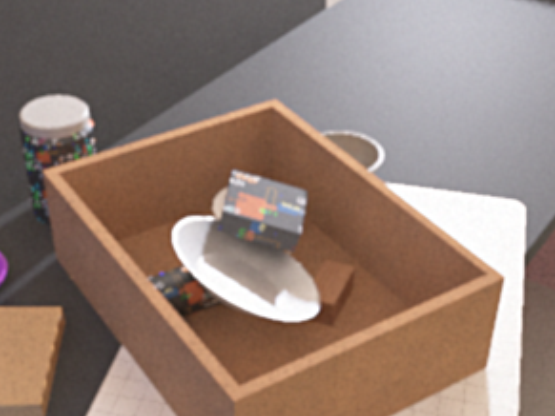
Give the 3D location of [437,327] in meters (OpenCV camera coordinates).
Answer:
(0.148, 0.110, 0.900)

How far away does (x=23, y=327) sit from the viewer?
0.996 metres

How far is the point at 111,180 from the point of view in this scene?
1100mm

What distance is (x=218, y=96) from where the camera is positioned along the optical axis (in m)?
1.445

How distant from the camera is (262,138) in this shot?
1.197 metres

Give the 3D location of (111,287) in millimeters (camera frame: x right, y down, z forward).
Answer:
(-167, 80, 977)

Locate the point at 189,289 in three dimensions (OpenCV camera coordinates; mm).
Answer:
(-91, 84, 1011)

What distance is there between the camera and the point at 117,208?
44.29 inches

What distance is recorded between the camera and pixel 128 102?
65.04 inches

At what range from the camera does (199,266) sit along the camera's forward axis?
98.1cm

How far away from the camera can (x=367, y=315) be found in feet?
3.441

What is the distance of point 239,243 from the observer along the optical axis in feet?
3.438

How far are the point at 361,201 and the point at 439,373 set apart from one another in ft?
0.732
